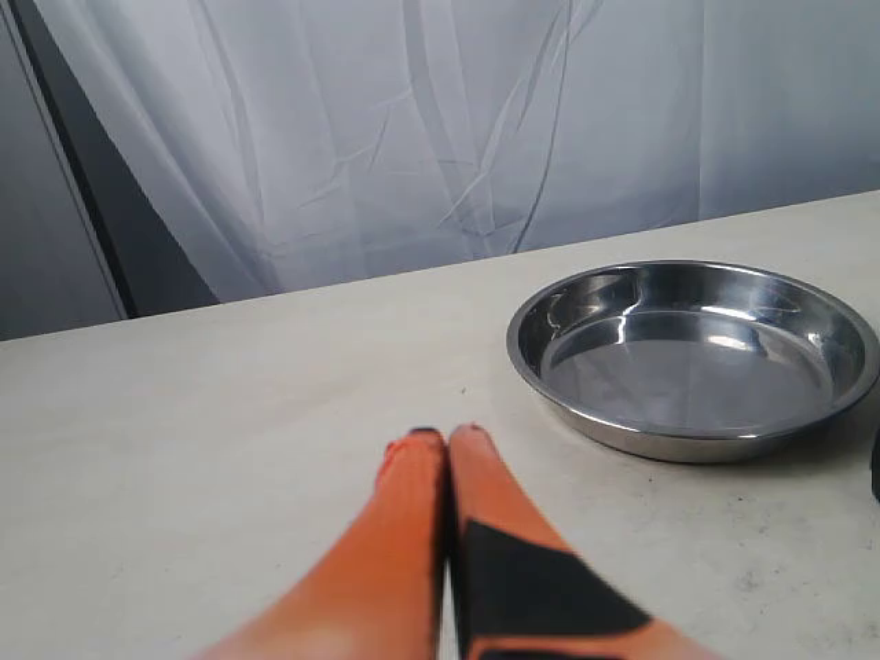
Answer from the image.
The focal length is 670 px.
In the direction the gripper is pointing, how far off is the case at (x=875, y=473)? Around 0.218 metres forward.
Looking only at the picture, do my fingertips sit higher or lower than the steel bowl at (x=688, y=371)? The fingertips are lower in the picture.
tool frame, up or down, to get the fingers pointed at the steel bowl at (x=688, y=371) You'd move down.
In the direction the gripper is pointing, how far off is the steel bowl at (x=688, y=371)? Around 0.349 metres forward.
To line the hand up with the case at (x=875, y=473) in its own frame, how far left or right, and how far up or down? Shift 0.239 metres right and 0.150 metres down.
